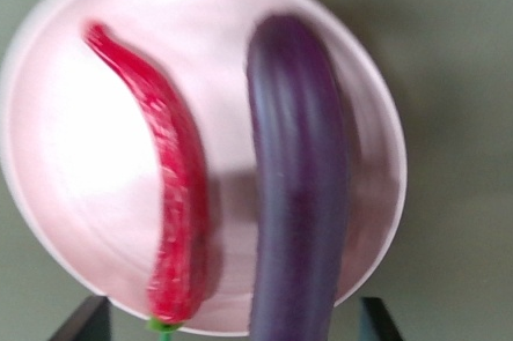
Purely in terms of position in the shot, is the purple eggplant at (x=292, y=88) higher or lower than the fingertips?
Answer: higher
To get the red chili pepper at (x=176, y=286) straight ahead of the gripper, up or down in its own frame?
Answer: down
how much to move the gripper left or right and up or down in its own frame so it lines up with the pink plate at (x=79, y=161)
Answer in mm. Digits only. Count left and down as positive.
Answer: (88, -44)
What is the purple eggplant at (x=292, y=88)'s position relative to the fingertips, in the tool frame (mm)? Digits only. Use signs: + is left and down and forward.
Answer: (-21, -81, 15)
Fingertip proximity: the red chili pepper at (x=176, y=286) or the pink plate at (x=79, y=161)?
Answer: red chili pepper
